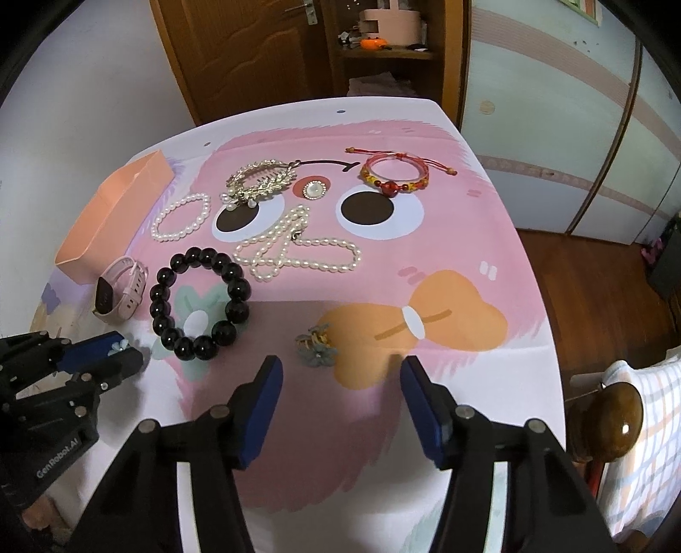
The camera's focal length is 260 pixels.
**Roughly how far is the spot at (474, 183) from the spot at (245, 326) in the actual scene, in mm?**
225mm

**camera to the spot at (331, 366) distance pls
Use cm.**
13.4cm

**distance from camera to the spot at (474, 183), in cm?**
20.3cm

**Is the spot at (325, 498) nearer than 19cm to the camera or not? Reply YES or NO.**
YES

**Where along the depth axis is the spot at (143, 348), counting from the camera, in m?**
0.149m

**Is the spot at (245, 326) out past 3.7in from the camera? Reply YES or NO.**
YES

